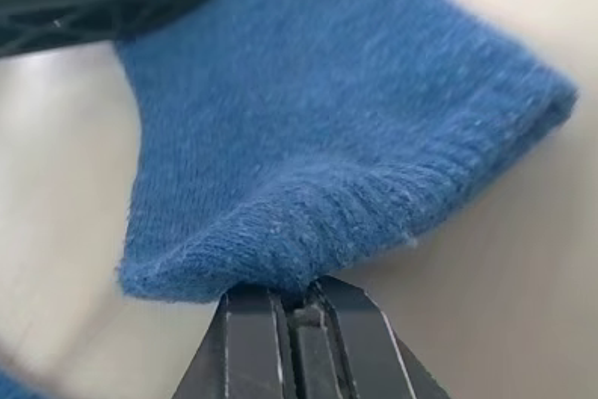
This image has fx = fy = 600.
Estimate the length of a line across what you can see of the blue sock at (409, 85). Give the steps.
Actual size: about 10.3 cm
Edge pixels: (133, 85), (571, 85)
Size in the image = 571 - 133 = 438 px
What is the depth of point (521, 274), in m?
0.102
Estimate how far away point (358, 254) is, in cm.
9.2
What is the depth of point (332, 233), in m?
0.091
